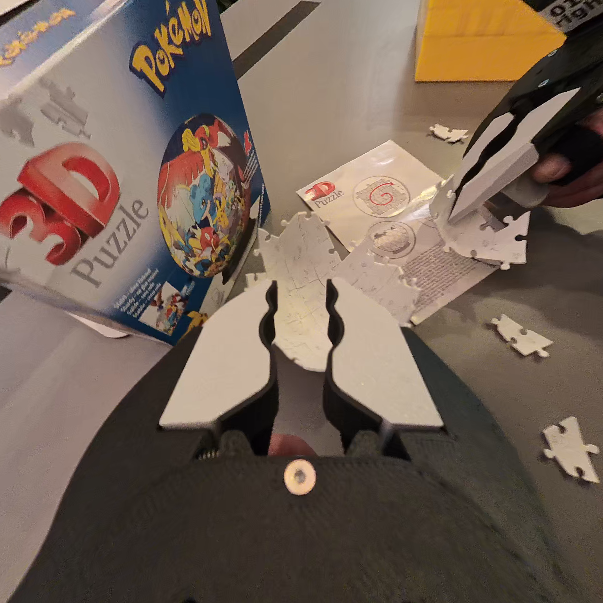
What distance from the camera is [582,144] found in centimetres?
17.2

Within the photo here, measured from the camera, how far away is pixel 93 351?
25.6 centimetres

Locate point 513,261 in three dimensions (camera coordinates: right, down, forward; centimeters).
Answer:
(16.8, -3.1, 20.0)

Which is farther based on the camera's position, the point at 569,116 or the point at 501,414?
the point at 501,414

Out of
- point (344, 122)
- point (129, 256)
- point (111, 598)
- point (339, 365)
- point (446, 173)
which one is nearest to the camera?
point (111, 598)

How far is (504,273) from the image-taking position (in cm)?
24.6

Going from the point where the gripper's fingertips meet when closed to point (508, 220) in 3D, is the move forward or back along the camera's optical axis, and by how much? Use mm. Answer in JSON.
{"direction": "forward", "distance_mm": 62}

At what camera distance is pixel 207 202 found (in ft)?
0.644

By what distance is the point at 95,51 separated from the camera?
10.5cm

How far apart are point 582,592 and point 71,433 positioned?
39.0cm

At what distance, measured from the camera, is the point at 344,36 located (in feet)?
1.496

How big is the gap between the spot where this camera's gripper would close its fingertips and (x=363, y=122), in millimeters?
333

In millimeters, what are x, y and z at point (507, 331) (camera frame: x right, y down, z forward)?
(180, 26, 222)

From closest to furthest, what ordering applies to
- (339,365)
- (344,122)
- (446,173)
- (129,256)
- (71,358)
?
(339,365) → (129,256) → (71,358) → (446,173) → (344,122)

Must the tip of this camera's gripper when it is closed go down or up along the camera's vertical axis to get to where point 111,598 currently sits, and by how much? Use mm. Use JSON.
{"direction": "down", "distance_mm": 53}

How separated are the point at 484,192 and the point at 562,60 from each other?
0.365ft

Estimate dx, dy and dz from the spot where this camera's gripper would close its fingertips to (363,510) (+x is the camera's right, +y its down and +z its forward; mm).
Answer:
(11, 47, -98)

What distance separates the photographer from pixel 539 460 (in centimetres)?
18.5

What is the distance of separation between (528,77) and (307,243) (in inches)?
8.94

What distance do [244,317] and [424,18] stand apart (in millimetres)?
481

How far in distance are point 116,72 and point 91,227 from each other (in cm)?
7.0

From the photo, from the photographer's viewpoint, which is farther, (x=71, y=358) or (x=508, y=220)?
(x=71, y=358)

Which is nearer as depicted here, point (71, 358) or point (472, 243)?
point (472, 243)

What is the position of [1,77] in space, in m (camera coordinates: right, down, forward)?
(-0.107, -0.080, 0.090)

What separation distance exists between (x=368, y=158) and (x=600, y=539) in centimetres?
39.2

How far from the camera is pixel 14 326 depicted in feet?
0.907

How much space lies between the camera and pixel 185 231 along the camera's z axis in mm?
182
